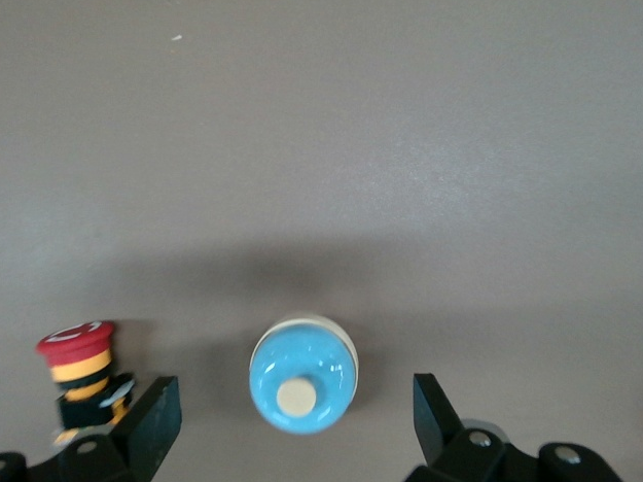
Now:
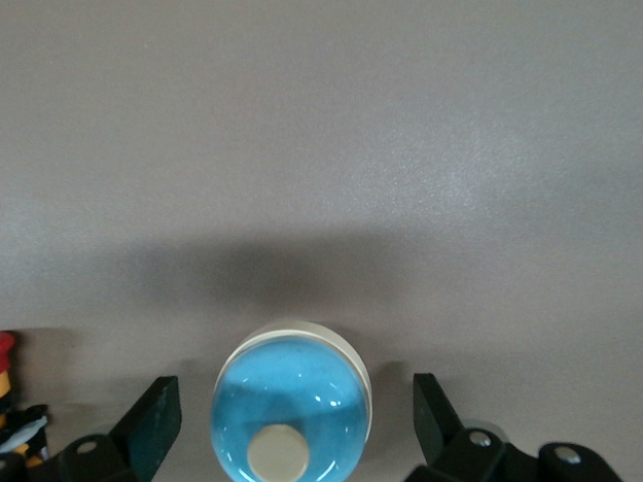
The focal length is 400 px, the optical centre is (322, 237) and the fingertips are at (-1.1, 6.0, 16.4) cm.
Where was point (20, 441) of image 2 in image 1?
[118, 396]
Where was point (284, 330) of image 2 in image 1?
[298, 319]
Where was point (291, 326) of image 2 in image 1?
[304, 317]
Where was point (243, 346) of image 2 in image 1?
[270, 331]
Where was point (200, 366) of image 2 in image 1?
[241, 344]
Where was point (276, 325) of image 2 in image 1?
[293, 316]
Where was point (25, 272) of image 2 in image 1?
[115, 279]
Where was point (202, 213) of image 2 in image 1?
[234, 226]
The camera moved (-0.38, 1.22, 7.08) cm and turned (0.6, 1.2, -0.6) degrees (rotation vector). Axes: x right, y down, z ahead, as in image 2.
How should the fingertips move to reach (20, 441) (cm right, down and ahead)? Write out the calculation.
Match in image 1: (118, 396)
Lens distortion: small
Corrected for the turn = (118, 396) rotated by (-0.6, -1.2, 0.6) degrees = (105, 400)
Parallax in x = 105 − 20 = 85 px
Pixels from centre = 105 − 322 = -217 px
Depth = (focal length × move right − pixels from centre × move ahead) ÷ parallax = (400 × (-0.38) − (-217) × 7.08) ÷ 85 = (-152 − (-1536.36)) ÷ 85 = 1384.36 ÷ 85 = 16.3 cm
Right of the camera ≈ -12.4 cm
Down from the camera ≈ 8.4 cm
Offset = (right, down, depth) − fingertips = (-12.4, 8.4, 16.3) − (-1.1, 6.0, 16.4) = (-11.3, 2.4, -0.1) cm
Between the fingers? no
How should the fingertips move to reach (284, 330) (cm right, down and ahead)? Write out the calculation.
Match in image 1: (298, 319)
Lens distortion: small
Corrected for the turn = (298, 319) rotated by (-0.6, -1.2, 0.6) degrees = (289, 323)
Parallax in y = 323 − 330 = -7 px, too small to triangulate
Depth ≈ 15.7 cm
Right of the camera = (x − centre x) × depth ÷ focal length = (284 − 322) × 15.7 ÷ 400 = -1.5 cm
Down from the camera = (y − centre y) × depth ÷ focal length = (330 − 237) × 15.7 ÷ 400 = 3.7 cm
Offset = (right, down, depth) − fingertips = (-1.5, 3.7, 15.7) − (-1.1, 6.0, 16.4) = (-0.4, -2.3, -0.7) cm
Between the fingers? no
